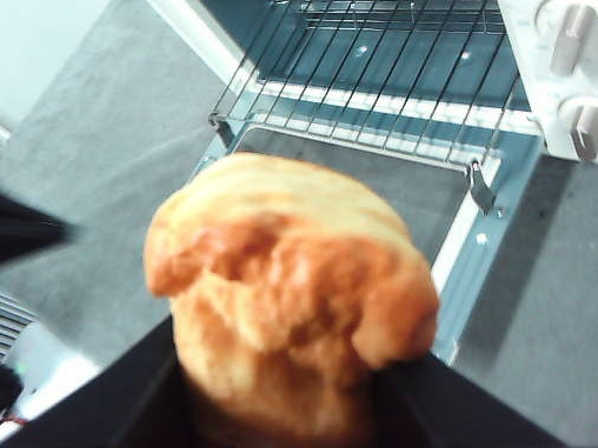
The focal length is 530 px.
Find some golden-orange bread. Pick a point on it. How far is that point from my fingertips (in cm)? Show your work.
Where the fingertips would meet: pixel (278, 304), depth ≈ 12.3 cm
Golden-orange bread: pixel (294, 278), depth ≈ 7.8 cm
Ahead = object depth - fingertip depth = 7.8 - 12.3 = -4.5 cm
Right of the fingertips ≈ 0.2 cm
Down from the fingertips ≈ -1.5 cm
Total distance = √(ahead² + right² + down²) = √((-4.5)² + 0.2² + (-1.5)²) = 4.7 cm
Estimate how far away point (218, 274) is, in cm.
8.0
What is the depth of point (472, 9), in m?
0.444
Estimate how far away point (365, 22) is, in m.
0.509
